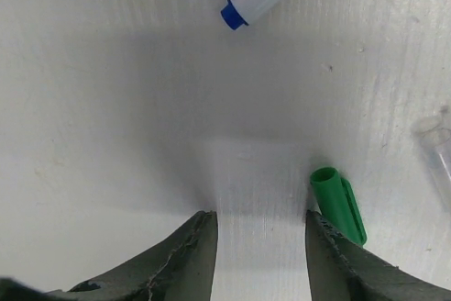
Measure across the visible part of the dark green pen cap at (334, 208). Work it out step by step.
True span ≈ 1.4 cm
Endpoints: (322, 213), (355, 202)
Apparent span = sqrt((355 - 322)^2 + (213 - 202)^2) = 35 px
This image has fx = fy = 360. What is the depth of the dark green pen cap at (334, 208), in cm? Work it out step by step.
Depth = focal length * true span / apparent span = 360 * 1.4 / 35 = 14.4 cm
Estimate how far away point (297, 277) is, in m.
0.17
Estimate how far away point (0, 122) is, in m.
0.14
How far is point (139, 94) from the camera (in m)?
0.13
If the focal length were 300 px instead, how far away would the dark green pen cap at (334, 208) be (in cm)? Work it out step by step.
Depth = focal length * true span / apparent span = 300 * 1.4 / 35 = 12.0 cm
